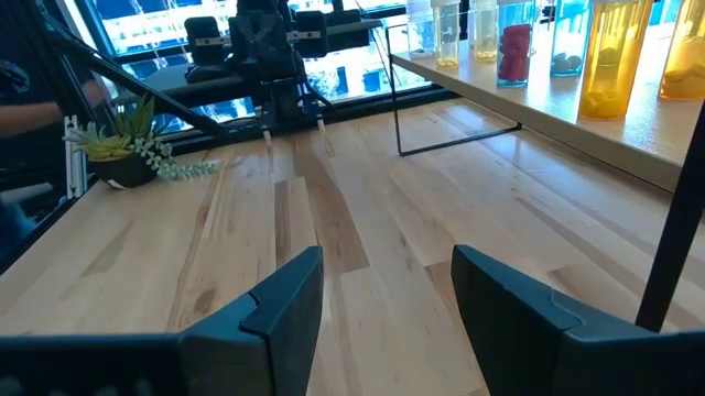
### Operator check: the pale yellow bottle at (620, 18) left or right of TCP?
right

